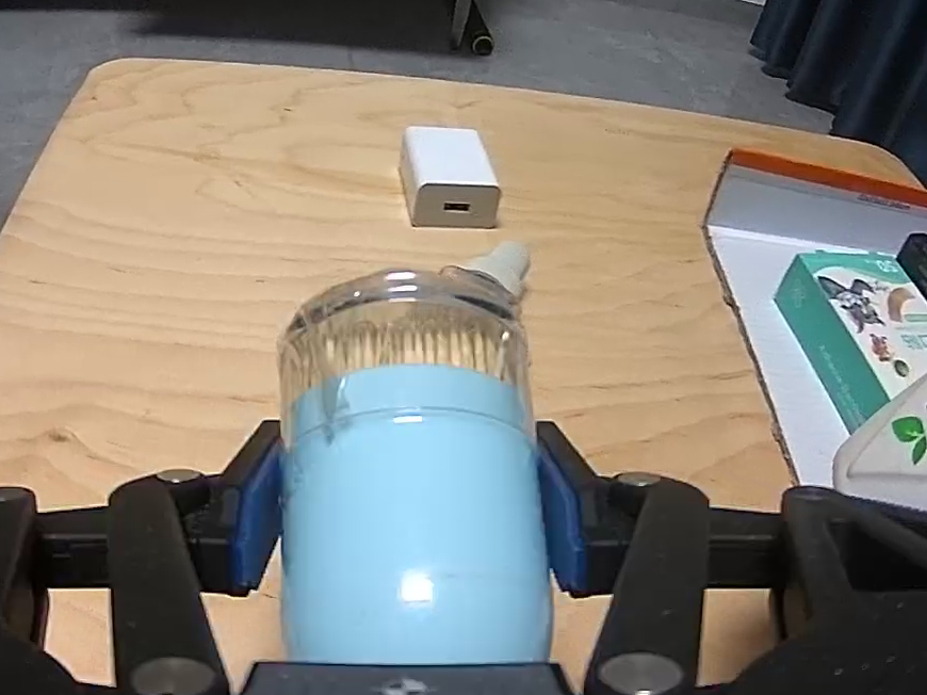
Input: In a camera coordinate system whose z axis points into the scene, would the white charger located at (449, 191) sit at a higher z than the toothpick jar located at (409, 450)?
Output: yes
Input: A laser rangefinder at the camera fires one pulse that strikes both the white charger located at (449, 191) and the toothpick jar located at (409, 450). Does the reflection off the white charger located at (449, 191) come back later?
Output: yes
